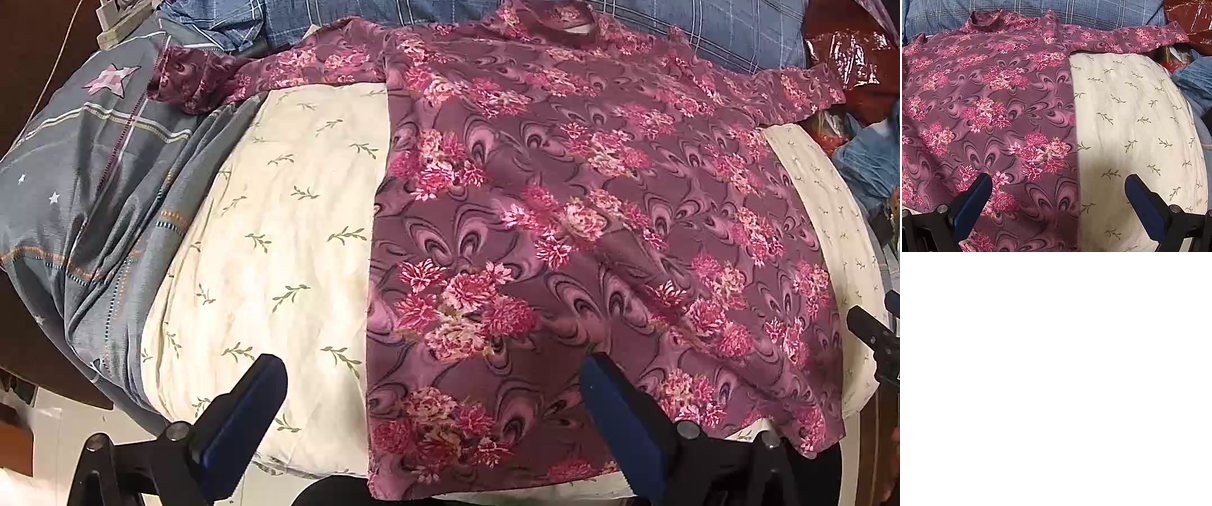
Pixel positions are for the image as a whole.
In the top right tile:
[request] How far off is the spot at pixel <1038, 23> from whoever took this picture (inches)? Digits only.
[reply] 13.8
[request] Of the spot at pixel <1140, 69> and the spot at pixel <1023, 201>, which one is farther from the camera?
[reply] spot at pixel <1140, 69>
[request] Please tell me the depth of the spot at pixel <1087, 182> as seen from the camera. (Unit: inches) Digits only.
[reply] 6.6
[request] Estimate how far from the lens the spot at pixel <992, 3> is. (Unit: inches) Digits only.
[reply] 13.4
[request] Quick one: depth of the spot at pixel <1159, 104> (inches)? Digits only.
[reply] 9.3
[request] What's the range from the camera to the spot at pixel <977, 38> (inches)? Digits only.
[reply] 12.2
[request] Checking: how far is the spot at pixel <992, 3> from the spot at pixel <1038, 23> (inches)? Digits only.
[reply] 6.8
